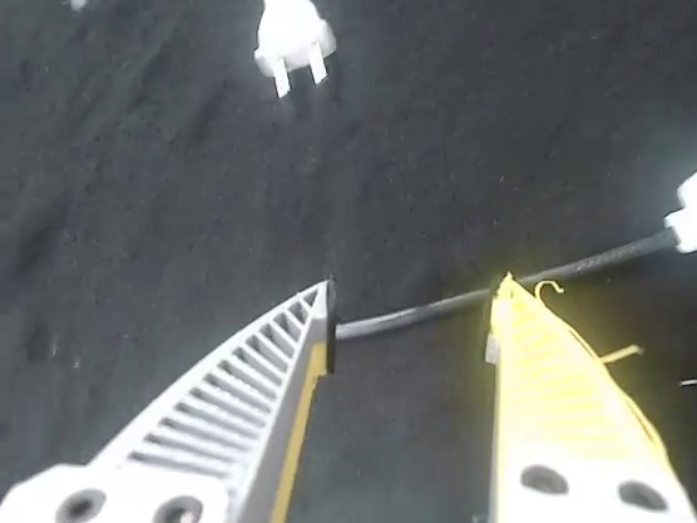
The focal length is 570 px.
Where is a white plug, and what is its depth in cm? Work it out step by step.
Pixel: (293, 39)
Edge pixels: (257, 44), (317, 9)
Size in the image = sqrt((317 - 257)**2 + (44 - 9)**2) = 69 px
Actual size ~ 2.3 cm
Distance from the camera = focal length * actual size / size in the image = 570 * 2.3 / 69 = 19.0 cm
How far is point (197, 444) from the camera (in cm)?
7.9
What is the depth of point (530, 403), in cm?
9.1
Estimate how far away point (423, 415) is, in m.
0.168
